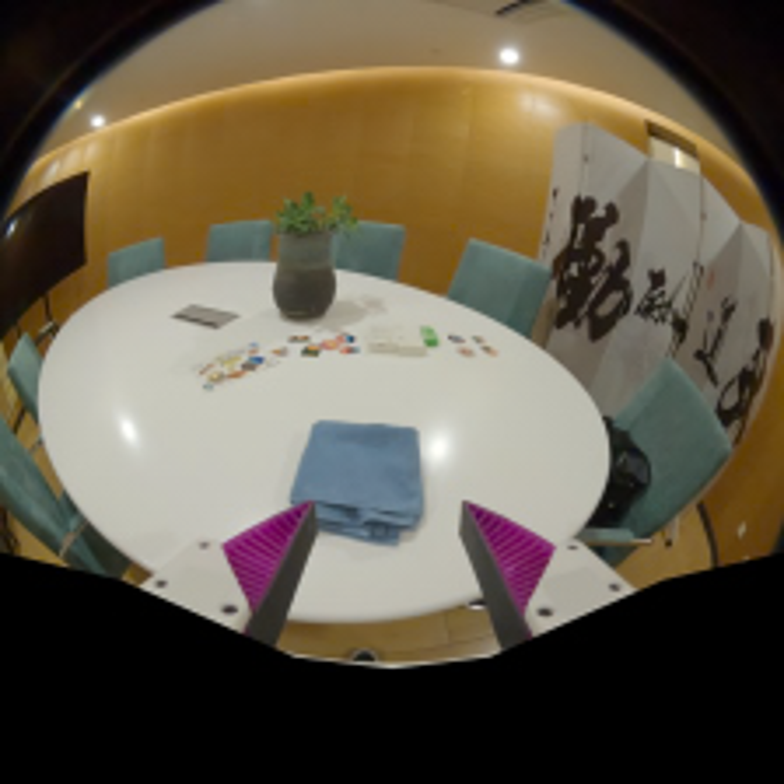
The real-world width of the blue towel is close to 188 mm.
The blue towel lies at roughly 431 mm from the camera.
The distance of the blue towel at [362, 481] from the plant at [299, 218] is about 687 mm.
